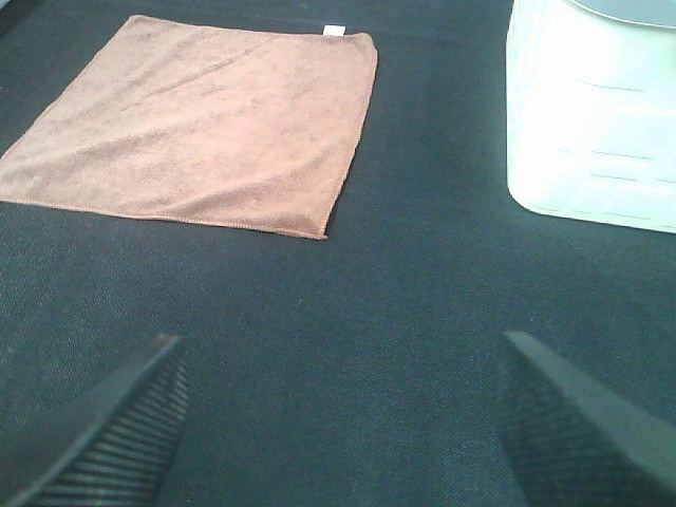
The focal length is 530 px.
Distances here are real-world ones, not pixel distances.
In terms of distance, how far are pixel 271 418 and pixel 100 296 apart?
17.6 centimetres

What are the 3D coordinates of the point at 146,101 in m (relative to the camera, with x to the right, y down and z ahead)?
(-0.212, -0.147, 0.587)

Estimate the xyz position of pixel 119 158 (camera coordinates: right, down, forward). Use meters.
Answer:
(-0.217, -0.076, 0.528)

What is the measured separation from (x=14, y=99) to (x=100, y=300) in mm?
320

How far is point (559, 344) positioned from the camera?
0.386 metres

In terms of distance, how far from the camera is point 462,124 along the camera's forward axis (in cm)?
55.3

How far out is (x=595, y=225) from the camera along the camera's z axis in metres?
0.458

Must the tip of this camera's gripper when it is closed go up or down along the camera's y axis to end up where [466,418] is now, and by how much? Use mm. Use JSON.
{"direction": "down", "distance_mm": 91}

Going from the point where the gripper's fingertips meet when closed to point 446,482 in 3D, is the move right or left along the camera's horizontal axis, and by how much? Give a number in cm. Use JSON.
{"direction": "right", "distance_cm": 6.6}

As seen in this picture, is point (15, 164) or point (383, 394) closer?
point (383, 394)

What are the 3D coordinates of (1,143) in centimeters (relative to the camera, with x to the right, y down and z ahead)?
(-34.6, -9.5, 54.9)

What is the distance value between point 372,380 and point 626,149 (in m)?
0.244

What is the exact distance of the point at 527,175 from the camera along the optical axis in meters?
0.444

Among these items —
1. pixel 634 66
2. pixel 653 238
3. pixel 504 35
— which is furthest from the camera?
pixel 504 35

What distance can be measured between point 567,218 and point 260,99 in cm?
34.0

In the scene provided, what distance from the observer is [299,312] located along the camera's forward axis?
409 millimetres

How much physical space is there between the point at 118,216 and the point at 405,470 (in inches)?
12.85

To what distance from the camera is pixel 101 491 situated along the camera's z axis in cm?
7.9

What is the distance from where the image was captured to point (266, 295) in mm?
420

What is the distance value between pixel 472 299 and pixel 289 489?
0.192 metres

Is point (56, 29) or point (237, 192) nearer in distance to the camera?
point (237, 192)

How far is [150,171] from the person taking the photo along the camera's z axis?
0.517 meters

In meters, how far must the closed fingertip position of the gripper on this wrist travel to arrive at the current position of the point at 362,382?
0.261

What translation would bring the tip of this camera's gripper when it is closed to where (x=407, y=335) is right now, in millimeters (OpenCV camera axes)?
(51, 43, 274)

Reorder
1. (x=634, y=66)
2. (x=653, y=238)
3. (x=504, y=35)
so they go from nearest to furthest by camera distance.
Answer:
(x=634, y=66) < (x=653, y=238) < (x=504, y=35)

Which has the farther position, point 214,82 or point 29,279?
point 214,82

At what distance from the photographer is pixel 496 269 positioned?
0.431 metres
